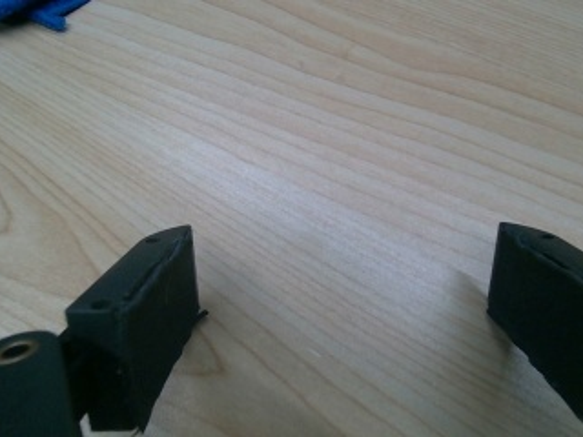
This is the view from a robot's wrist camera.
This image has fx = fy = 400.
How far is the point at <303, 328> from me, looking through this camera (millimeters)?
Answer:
100 mm
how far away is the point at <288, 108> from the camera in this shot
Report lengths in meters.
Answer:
0.138 m
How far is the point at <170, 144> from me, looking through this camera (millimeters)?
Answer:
131 mm
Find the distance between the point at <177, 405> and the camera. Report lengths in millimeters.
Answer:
93 mm
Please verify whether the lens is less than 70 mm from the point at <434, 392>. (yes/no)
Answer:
no
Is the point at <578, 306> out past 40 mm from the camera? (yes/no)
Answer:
yes
